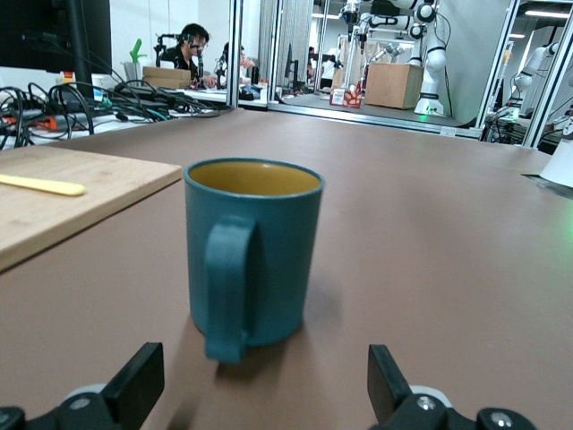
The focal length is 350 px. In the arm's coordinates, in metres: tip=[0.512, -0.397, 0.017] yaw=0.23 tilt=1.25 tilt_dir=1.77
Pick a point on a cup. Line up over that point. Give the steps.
Cup: pixel (252, 206)
Where the gripper would land: (264, 383)
Error right in the image ~ -0.013 m
Error up in the image ~ 0.028 m
Image right, in the arm's axes = (cos(yaw), sin(yaw)) = (cos(0.23), sin(0.23)) = (0.974, 0.228)
Image up, in the arm's axes = (-sin(yaw), cos(yaw)) = (-0.228, 0.974)
Move = error right * image right + error up * image up = -0.013 * (0.974, 0.228) + 0.028 * (-0.228, 0.974) = (-0.019, 0.024) m
Goal = tip + move = (0.512, -0.397) + (-0.019, 0.024) = (0.493, -0.373) m
Length of the move = sqrt((-0.019)**2 + 0.024**2) = 0.031 m
Lined up to begin with (within 0.02 m)? 0.031 >= 0.02, so no
